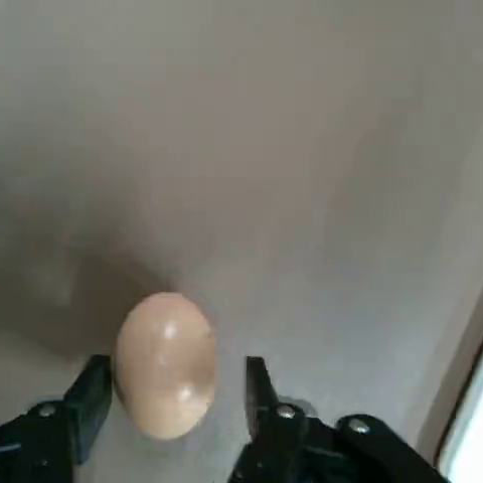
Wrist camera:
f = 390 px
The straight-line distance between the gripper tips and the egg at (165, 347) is 2.6 cm.
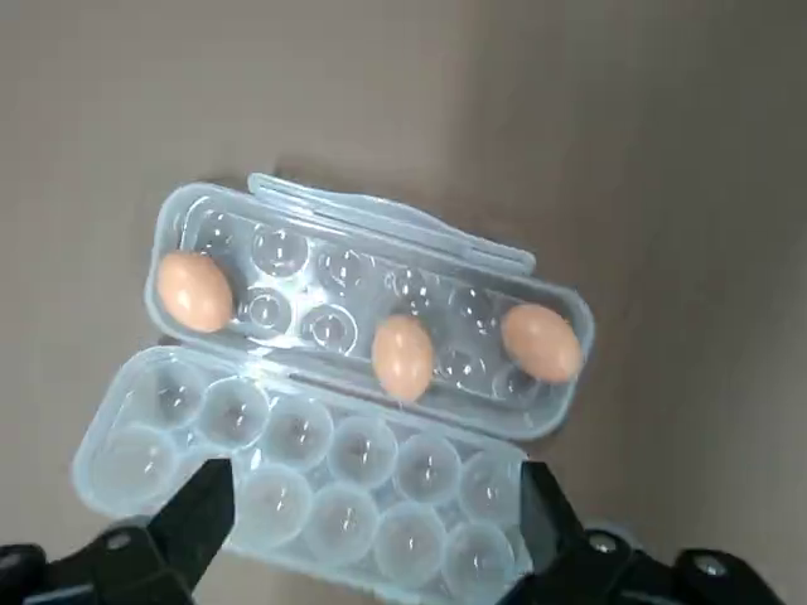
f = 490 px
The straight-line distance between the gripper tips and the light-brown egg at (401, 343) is 16.7 cm.
